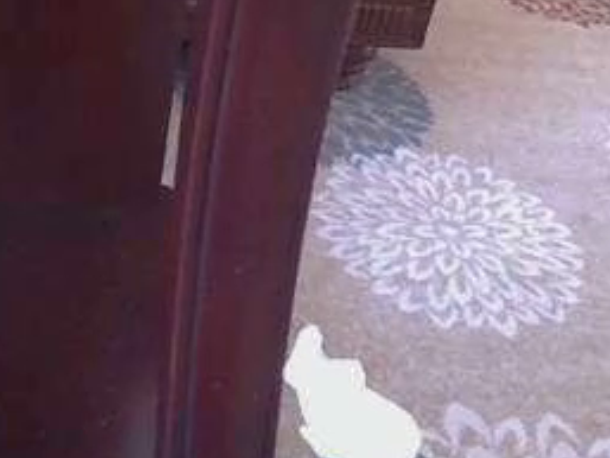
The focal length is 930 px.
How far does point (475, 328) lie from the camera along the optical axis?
0.944 m

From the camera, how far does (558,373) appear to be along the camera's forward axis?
918mm

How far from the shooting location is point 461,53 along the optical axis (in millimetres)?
1444

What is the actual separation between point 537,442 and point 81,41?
1.753 ft

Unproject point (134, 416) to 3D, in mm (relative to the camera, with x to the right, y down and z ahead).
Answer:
(-125, 139, 686)

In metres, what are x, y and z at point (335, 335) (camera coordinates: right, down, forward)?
(0.030, 0.103, 0.891)

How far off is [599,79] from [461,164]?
42.0 centimetres

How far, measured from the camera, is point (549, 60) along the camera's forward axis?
148.5 cm

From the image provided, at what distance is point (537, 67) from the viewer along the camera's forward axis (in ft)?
4.792

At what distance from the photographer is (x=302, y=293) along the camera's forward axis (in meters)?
0.931

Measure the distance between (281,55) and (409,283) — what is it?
583mm

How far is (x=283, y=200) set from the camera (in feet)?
1.560

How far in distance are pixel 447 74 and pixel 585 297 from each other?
0.476m

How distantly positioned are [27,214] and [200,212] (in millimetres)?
402

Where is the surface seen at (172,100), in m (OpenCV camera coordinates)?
(-0.119, -0.115, 0.849)

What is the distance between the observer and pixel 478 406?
860mm

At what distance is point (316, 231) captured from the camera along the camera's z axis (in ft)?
3.328

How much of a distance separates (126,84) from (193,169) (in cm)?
37.8
